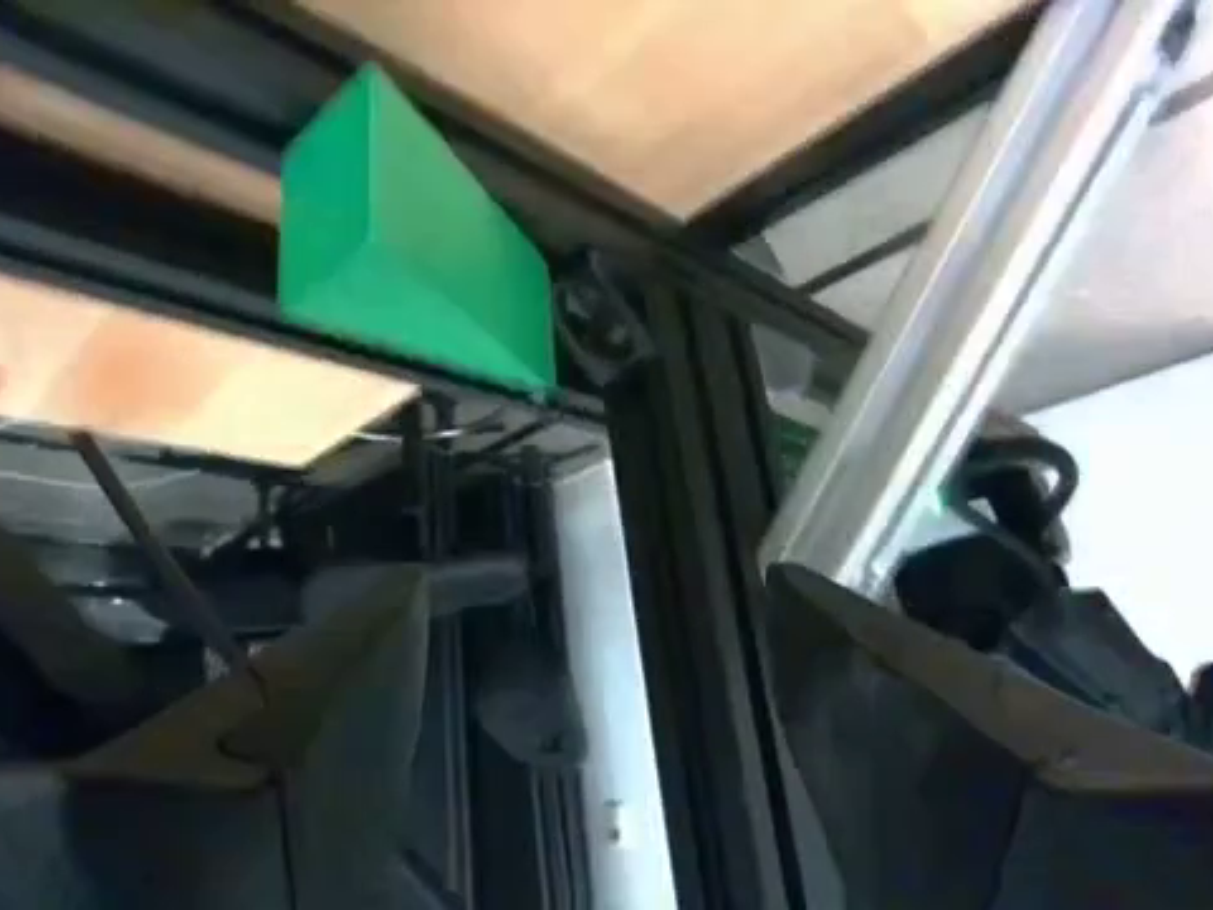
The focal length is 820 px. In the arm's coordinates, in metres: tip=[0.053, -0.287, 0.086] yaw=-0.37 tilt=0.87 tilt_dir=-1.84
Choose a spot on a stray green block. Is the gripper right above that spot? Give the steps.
Stray green block: pixel (410, 233)
Spot straight below the gripper: (516, 5)
Offset right in the picture ≈ -0.022 m
Offset up in the picture ≈ -0.001 m
Picture right, in the arm's axes = (cos(yaw), sin(yaw)) = (cos(-0.37), sin(-0.37)) = (0.932, -0.362)
Picture up, in the arm's axes = (-sin(yaw), cos(yaw)) = (0.362, 0.932)
Move = offset right × picture right + offset up × picture up = -0.022 × (0.932, -0.362) + (-0.001) × (0.362, 0.932) = (-0.021, 0.007) m
Goal = tip + move = (0.053, -0.287) + (-0.021, 0.007) = (0.032, -0.280) m
Distance to move = √((-0.021)² + 0.007²) = 0.022 m
Lined up (within 0.02 m)? 0.022 ≥ 0.02, so no
